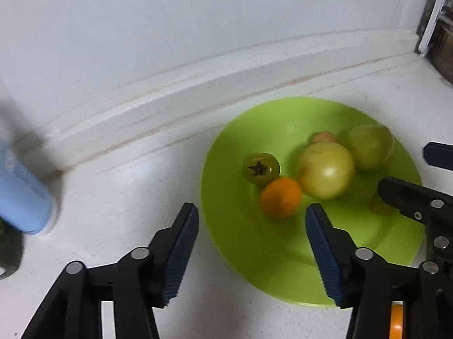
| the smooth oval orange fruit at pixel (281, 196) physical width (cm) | 4 |
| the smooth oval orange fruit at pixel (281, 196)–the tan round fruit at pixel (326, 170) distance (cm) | 4 |
